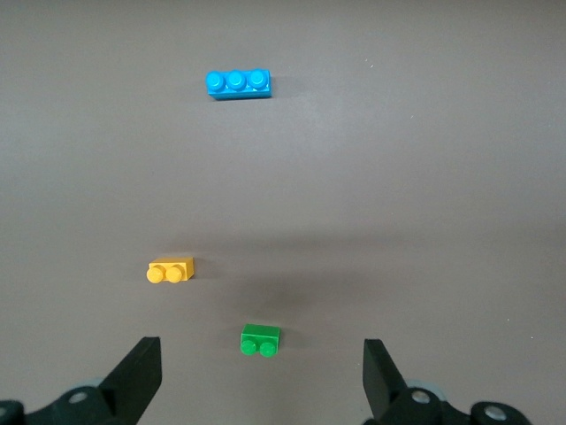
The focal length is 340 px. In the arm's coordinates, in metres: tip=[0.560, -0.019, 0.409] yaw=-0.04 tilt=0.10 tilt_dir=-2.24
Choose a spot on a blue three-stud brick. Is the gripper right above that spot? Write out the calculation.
Blue three-stud brick: at (237, 82)
Where the gripper would land: (294, 210)
Error right in the picture: about -0.078 m
Error up in the picture: about 0.197 m
Picture right, in the arm's axes = (cos(yaw), sin(yaw)) = (cos(-0.04), sin(-0.04)) = (0.999, -0.040)
Picture up, in the arm's axes = (-sin(yaw), cos(yaw)) = (0.040, 0.999)
Move = error right * picture right + error up * picture up = -0.078 * (0.999, -0.040) + 0.197 * (0.040, 0.999) = (-0.070, 0.200) m
New position = tip + move = (0.560, -0.019) + (-0.070, 0.200) = (0.490, 0.181) m
Length of the move = sqrt((-0.070)^2 + 0.200^2) = 0.212 m
Lined up (within 0.02 m)? 0.212 >= 0.02, so no
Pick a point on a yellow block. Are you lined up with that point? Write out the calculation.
Yellow block: at (170, 269)
Where the gripper would land: (294, 210)
Error right in the picture: about -0.199 m
Error up in the picture: about -0.084 m
Picture right, in the arm's axes = (cos(yaw), sin(yaw)) = (cos(-0.04), sin(-0.04)) = (0.999, -0.040)
Picture up, in the arm's axes = (-sin(yaw), cos(yaw)) = (0.040, 0.999)
Move = error right * picture right + error up * picture up = -0.199 * (0.999, -0.040) + (-0.084) * (0.040, 0.999) = (-0.202, -0.076) m
New position = tip + move = (0.560, -0.019) + (-0.202, -0.076) = (0.358, -0.095) m
Length of the move = sqrt((-0.202)^2 + (-0.076)^2) = 0.216 m
Lined up (within 0.02 m)? 0.216 >= 0.02, so no
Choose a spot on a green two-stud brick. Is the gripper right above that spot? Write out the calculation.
Green two-stud brick: at (261, 340)
Where the gripper would land: (294, 210)
Error right in the picture: about -0.058 m
Error up in the picture: about -0.209 m
Picture right, in the arm's axes = (cos(yaw), sin(yaw)) = (cos(-0.04), sin(-0.04)) = (0.999, -0.040)
Picture up, in the arm's axes = (-sin(yaw), cos(yaw)) = (0.040, 0.999)
Move = error right * picture right + error up * picture up = -0.058 * (0.999, -0.040) + (-0.209) * (0.040, 0.999) = (-0.066, -0.206) m
New position = tip + move = (0.560, -0.019) + (-0.066, -0.206) = (0.494, -0.225) m
Length of the move = sqrt((-0.066)^2 + (-0.206)^2) = 0.216 m
Lined up (within 0.02 m)? 0.216 >= 0.02, so no
